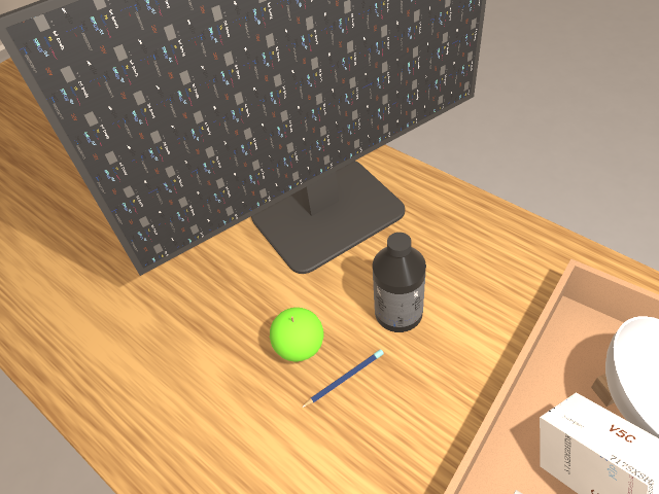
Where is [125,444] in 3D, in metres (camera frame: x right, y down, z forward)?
(-0.265, 0.255, 0.746)

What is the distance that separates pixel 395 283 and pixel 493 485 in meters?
0.262

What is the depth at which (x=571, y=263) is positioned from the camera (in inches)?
30.26

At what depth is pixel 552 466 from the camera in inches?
25.17

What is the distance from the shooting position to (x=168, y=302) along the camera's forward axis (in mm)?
881

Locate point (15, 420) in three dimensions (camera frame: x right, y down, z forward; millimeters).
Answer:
(-813, 450, 1494)

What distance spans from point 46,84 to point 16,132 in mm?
720

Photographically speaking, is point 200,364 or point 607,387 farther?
point 200,364

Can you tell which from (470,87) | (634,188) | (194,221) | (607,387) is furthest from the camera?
(634,188)

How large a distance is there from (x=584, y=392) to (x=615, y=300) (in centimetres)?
13.3

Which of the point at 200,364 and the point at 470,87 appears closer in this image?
the point at 200,364

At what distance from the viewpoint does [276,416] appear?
0.751 meters

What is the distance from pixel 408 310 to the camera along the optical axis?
0.769 m

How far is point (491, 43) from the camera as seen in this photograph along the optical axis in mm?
2352

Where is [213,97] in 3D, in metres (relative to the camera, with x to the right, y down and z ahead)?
(-0.138, -0.178, 0.685)

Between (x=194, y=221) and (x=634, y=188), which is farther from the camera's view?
(x=634, y=188)

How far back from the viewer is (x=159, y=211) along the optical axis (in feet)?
2.454

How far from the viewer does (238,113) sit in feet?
2.366

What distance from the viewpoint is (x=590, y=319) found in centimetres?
79.5

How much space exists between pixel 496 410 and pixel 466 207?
38.8 centimetres

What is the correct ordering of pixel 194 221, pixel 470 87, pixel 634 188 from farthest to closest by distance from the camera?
1. pixel 634 188
2. pixel 470 87
3. pixel 194 221

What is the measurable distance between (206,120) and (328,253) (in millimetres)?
298

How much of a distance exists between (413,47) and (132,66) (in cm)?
40.5
